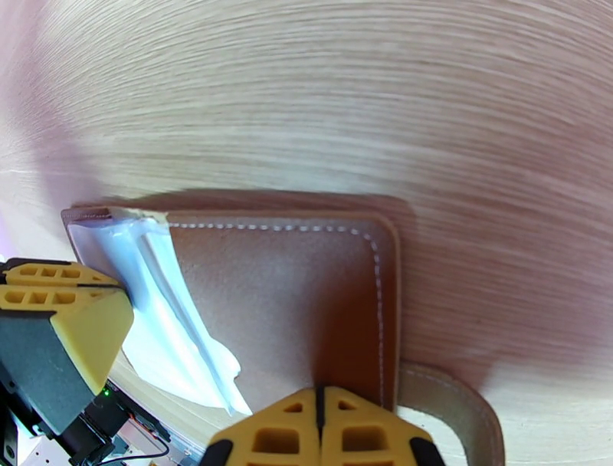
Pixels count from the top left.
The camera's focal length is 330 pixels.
<question>From this vantage point, how far off is the spot at 251,361?</question>
<answer>Approximately 9.7 centimeters.</answer>
<question>which is nearer, the spot at 234,397 or the spot at 283,177</question>
<answer>The spot at 283,177.</answer>
<question>Tell me the distance from the camera to the spot at 86,103.</question>
<answer>Approximately 8.0 centimeters.</answer>
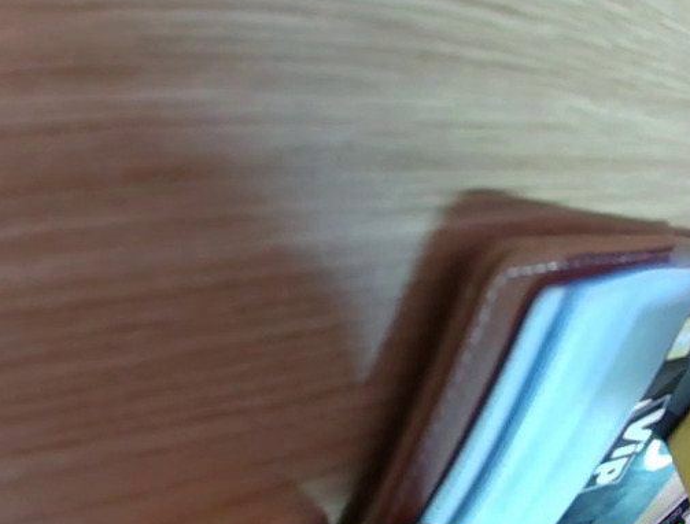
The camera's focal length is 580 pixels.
<question>From this vantage point, how far off is the spot at 393,280?</question>
<answer>Approximately 6.4 centimeters.</answer>
<question>which is nearer, the spot at 343,439 or the spot at 104,451</question>
<answer>The spot at 104,451.</answer>
<question>Tell me the distance from the camera to the spot at 231,476.</question>
<answer>Approximately 6.9 centimeters.</answer>
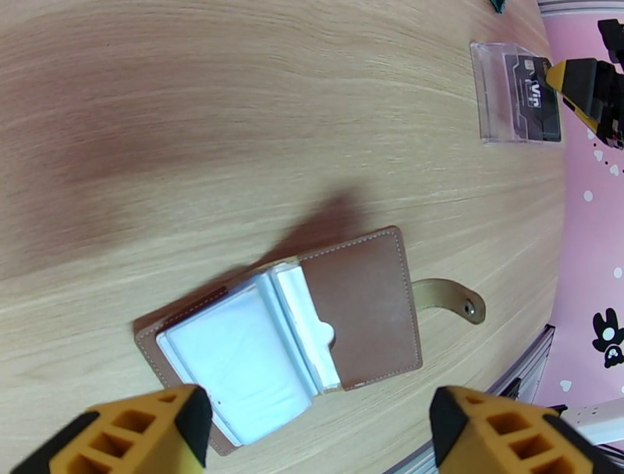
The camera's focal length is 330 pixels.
<question>From this vantage point, how far off is the spot at 394,213?</question>
<answer>Approximately 22.4 centimeters.</answer>
<question>which is nearer, the spot at 320,396 or the spot at 536,288</question>
<answer>The spot at 320,396.</answer>
<question>Tell me the distance from the camera to the spot at 366,304.</question>
<answer>Approximately 19.0 centimeters.</answer>
